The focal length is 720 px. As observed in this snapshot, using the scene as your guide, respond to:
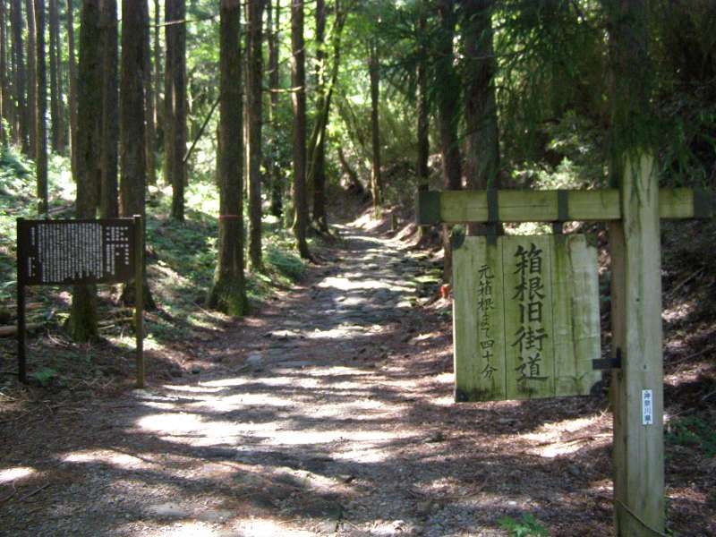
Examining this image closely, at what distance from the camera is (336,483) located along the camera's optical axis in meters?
5.77

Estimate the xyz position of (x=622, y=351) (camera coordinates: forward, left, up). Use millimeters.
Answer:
(4328, -1593, -499)

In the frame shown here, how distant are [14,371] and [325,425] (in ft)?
12.5

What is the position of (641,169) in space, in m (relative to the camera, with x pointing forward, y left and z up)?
(4.29, -1.69, 0.59)

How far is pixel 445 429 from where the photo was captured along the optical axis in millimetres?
7453

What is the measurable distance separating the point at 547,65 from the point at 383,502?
3443 millimetres

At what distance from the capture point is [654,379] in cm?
431

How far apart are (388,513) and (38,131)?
17.8 meters

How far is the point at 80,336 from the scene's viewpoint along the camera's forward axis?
10.2m

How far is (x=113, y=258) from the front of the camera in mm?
9070

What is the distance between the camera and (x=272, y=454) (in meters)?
6.50

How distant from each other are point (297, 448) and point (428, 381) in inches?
132

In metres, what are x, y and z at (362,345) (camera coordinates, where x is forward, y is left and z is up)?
(12.64, -0.07, -1.36)

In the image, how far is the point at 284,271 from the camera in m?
20.7

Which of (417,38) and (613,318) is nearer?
(613,318)

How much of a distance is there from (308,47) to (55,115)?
64.2 feet

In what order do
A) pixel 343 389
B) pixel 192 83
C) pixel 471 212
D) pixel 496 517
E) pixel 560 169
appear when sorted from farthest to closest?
pixel 192 83, pixel 560 169, pixel 343 389, pixel 496 517, pixel 471 212

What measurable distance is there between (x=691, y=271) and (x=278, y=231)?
19.2m

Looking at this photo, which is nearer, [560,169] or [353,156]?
[560,169]

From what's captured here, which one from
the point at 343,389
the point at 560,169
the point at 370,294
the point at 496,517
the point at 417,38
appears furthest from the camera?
the point at 370,294

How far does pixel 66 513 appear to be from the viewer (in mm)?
5020

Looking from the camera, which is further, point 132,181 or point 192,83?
point 192,83

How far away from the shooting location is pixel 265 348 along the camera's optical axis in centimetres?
1245
